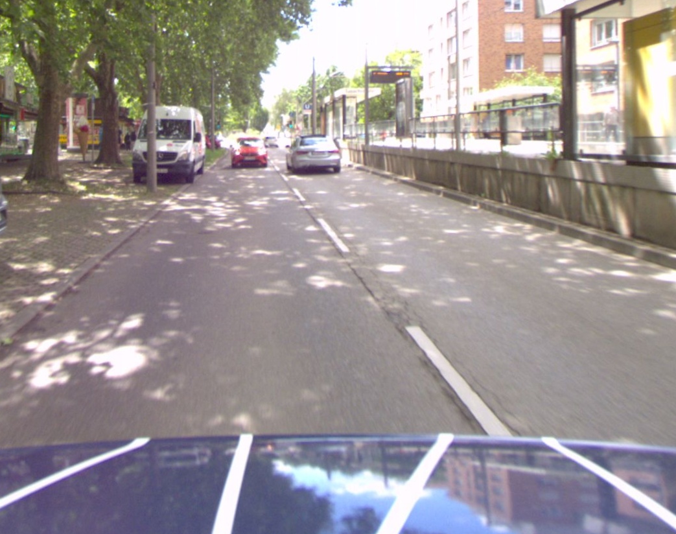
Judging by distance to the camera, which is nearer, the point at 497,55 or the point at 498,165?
the point at 498,165

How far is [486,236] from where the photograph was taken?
9579mm

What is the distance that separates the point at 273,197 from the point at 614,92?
29.7 ft

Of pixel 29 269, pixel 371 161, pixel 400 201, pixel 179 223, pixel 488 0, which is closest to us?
pixel 29 269

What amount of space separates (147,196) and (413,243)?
28.6 feet

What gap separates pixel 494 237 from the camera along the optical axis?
951cm

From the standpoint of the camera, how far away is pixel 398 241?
932 cm

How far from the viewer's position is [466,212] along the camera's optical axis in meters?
12.1

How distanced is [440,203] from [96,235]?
24.4 feet

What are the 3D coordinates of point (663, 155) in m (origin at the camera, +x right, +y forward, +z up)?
(3.77, 7.56, 1.39)

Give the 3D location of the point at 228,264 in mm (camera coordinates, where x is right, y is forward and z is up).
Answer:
(-1466, 7690, 39)

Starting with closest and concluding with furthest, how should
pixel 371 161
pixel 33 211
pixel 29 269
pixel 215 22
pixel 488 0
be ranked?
pixel 29 269 < pixel 33 211 < pixel 215 22 < pixel 371 161 < pixel 488 0

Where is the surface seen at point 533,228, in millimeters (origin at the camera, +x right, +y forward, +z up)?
(2889, 9690, 662)

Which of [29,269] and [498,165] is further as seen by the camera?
[498,165]

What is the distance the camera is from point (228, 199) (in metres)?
15.0

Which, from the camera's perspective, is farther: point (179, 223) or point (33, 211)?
point (33, 211)

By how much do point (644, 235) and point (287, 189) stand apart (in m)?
11.1

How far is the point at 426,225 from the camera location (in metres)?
10.8

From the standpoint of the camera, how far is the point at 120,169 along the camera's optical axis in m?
23.9

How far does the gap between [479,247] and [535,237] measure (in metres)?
1.10

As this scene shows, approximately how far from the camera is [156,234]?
9.94 metres

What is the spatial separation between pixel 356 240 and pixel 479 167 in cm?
439

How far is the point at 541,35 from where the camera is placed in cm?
5427
